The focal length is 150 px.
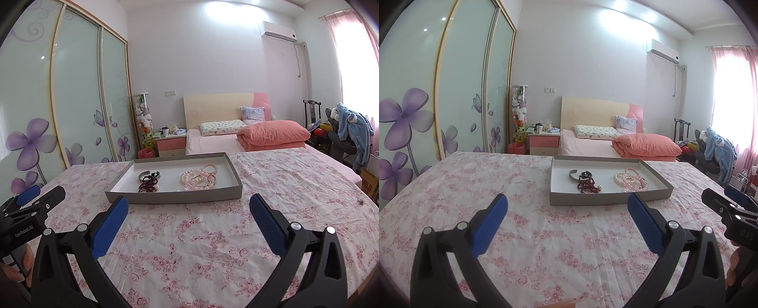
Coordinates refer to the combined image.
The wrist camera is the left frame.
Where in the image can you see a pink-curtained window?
(355,59)

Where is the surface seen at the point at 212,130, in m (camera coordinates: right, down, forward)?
(0.310, -0.315, 1.911)

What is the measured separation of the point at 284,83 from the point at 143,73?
2.54m

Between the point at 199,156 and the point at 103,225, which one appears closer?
the point at 103,225

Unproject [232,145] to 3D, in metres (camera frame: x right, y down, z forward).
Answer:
(0.466, -0.094, 1.523)

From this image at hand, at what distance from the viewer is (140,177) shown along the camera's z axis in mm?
429

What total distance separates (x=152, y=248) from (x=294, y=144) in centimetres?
142.2

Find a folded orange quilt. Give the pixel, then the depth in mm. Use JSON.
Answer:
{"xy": [274, 133], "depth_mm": 1145}

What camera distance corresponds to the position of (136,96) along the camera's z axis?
83.05 inches

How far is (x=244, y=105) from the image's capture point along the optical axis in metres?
2.18

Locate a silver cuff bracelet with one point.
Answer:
(142, 174)

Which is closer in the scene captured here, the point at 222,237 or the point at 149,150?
the point at 222,237

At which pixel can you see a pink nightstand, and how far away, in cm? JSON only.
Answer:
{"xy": [171, 144], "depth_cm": 214.6}

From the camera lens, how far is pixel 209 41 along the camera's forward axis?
1896mm

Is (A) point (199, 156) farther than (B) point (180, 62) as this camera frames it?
No

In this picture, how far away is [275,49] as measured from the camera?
1855 mm

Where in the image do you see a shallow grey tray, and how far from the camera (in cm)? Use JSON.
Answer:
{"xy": [175, 196], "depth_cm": 29.6}

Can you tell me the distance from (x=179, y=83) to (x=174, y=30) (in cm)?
103.5

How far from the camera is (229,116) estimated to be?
224.9 centimetres

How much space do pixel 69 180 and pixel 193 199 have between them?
53.2 centimetres

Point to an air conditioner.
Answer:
[278, 32]

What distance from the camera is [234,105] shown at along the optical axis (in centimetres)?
219.4

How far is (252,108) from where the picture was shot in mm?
2112
